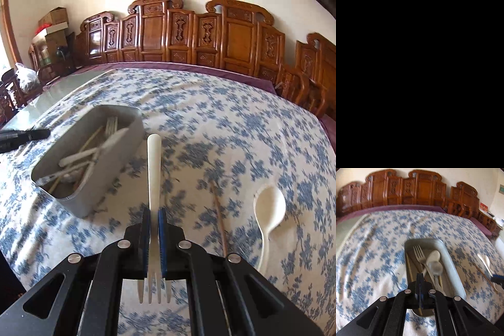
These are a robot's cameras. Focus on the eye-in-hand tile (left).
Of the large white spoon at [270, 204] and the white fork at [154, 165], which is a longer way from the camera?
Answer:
The large white spoon
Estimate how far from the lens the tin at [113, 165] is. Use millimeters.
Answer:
226 millimeters
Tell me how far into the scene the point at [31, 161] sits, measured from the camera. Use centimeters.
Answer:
27.8 centimeters
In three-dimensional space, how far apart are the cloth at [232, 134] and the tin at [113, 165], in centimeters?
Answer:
23.8 centimeters
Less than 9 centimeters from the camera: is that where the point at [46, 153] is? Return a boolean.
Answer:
False
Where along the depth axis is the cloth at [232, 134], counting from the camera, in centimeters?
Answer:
30.6 centimeters
